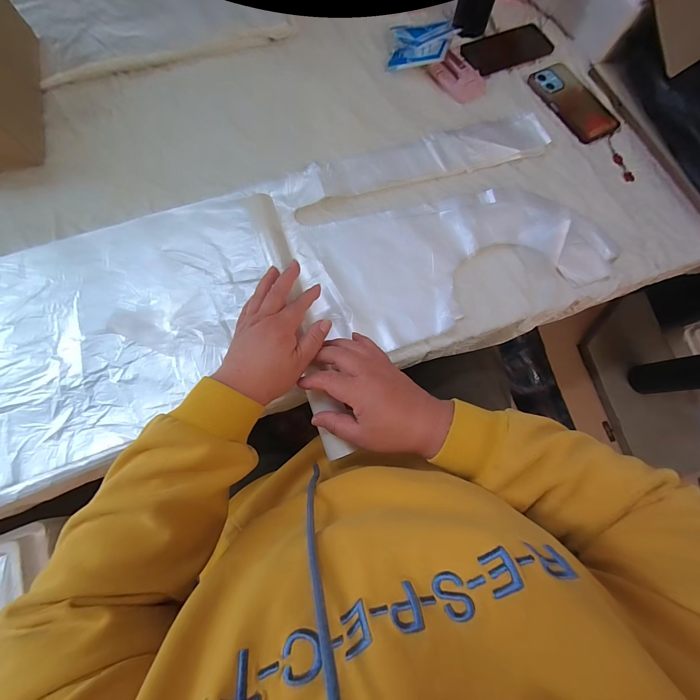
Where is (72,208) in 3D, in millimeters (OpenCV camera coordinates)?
(-401, -205, 452)

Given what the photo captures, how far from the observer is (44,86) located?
0.486m

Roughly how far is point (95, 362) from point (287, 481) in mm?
282

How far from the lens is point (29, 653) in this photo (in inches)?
7.44

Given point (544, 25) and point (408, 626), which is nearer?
point (408, 626)

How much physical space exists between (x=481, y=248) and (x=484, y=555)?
0.392 metres

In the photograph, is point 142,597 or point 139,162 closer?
point 142,597

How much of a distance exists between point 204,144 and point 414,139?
1.085ft

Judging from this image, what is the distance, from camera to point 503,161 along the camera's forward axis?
1.600 feet

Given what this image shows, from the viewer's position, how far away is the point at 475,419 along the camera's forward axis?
30.1 centimetres

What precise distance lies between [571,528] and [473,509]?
0.111m

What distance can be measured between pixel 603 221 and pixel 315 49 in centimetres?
54.3

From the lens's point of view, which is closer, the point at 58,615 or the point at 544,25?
the point at 58,615

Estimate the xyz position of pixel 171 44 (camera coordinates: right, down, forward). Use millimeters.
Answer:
(-294, -505, 517)

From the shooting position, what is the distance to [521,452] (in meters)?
0.276

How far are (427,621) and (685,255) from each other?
0.608m

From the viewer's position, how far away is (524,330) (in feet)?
1.468

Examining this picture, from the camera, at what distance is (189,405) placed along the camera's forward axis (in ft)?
0.958

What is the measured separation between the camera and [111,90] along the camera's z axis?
0.497 meters

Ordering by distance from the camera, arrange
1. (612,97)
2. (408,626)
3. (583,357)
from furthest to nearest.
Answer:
(583,357) > (612,97) > (408,626)

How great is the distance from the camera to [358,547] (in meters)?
0.215

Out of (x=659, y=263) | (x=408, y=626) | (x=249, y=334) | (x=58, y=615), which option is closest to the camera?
(x=408, y=626)

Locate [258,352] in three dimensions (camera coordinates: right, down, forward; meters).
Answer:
(-0.092, 0.003, 0.316)
